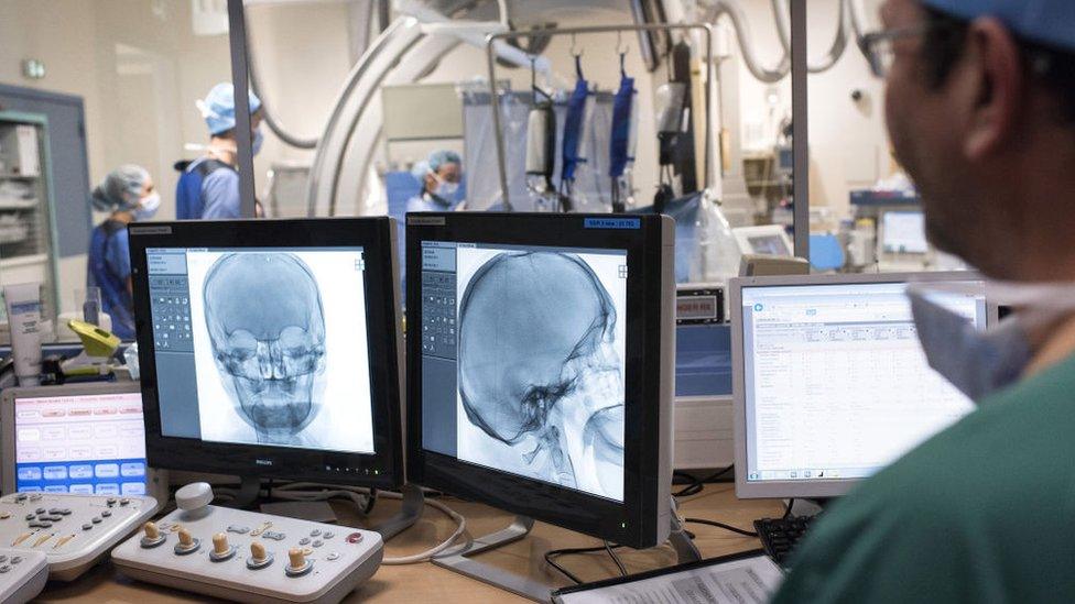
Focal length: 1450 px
Q1. Quick one: depth of the monitor stand at column 386, row 527 (feet)?
A1. Around 6.0 ft.

Q2. To pick up the medical monitor at column 545, row 368, how wide is it across (feet)?
A2. Around 1.2 ft.

Q3. Need depth of the second medical monitor at column 270, row 348 from the camera. (in feet)
A3. Around 5.9 ft.

Q4. The second medical monitor at column 270, row 348 less wide than 1 ft? (yes/no)
A4. No.

Q5. Work out which of the eyeglasses at column 885, row 46 and the monitor cable at column 367, row 504 is closer to the camera.
A5. The eyeglasses.

